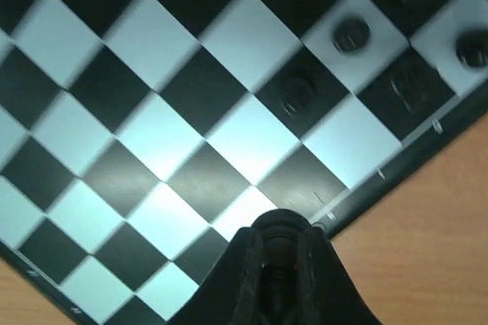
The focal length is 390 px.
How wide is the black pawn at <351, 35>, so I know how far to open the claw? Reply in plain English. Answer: I'd estimate 0.6 inches.
